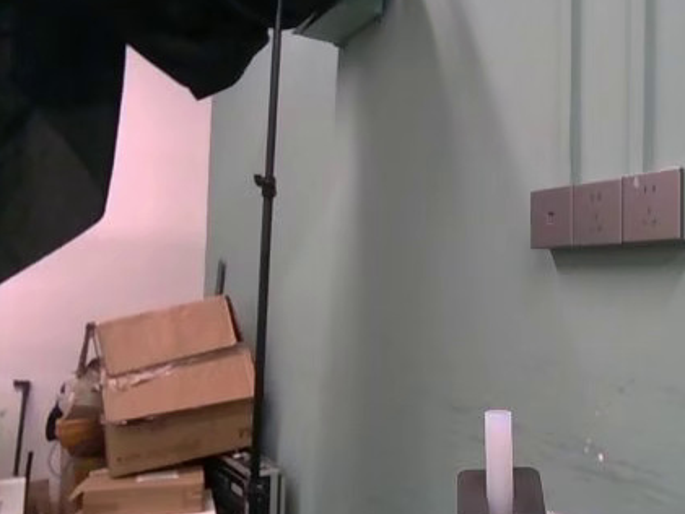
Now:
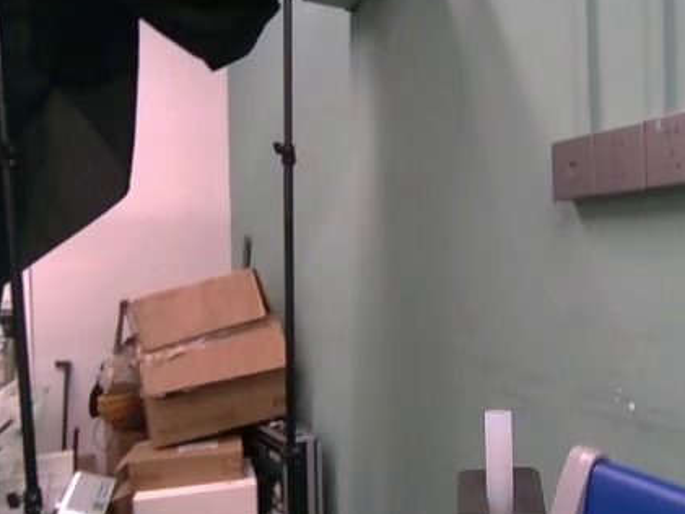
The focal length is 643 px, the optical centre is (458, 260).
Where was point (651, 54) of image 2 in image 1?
[631, 112]
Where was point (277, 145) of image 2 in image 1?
[258, 177]
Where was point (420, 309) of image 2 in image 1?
[393, 347]
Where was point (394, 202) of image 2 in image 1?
[372, 238]
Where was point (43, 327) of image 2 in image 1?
[3, 345]
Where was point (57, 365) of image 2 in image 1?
[16, 384]
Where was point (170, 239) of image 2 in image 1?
[142, 261]
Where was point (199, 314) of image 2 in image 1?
[167, 340]
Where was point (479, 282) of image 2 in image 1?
[453, 323]
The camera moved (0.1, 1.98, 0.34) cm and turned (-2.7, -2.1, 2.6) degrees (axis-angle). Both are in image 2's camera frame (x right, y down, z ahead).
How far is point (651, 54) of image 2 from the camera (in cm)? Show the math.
Match in image 1: (631, 112)
Lens distortion: small
With the camera's turn undone = (631, 112) rotated by (2.7, 2.1, -2.6) degrees = (651, 70)
Disparity in y = 70 - 54 = 16 px
Pixels from centre = 70 - 260 = -190 px
Depth = (focal length × move down - pixels from centre × move ahead) / disparity = (643 × 1.98 - (-190) × 0.34) / 16 = (1273.14 - (-64.6)) / 16 = 1337.74 / 16 = 83.6 cm
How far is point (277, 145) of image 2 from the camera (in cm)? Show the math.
Match in image 1: (258, 177)
Lens distortion: small
With the camera's turn undone = (258, 177) rotated by (2.7, 2.1, -2.6) degrees = (278, 156)
Disparity in y = 156 - 145 = 11 px
Pixels from centre = 156 - 260 = -104 px
Depth = (focal length × move down - pixels from centre × move ahead) / disparity = (643 × 1.98 - (-104) × 0.34) / 11 = (1273.14 - (-35.36)) / 11 = 1308.5 / 11 = 119.0 cm
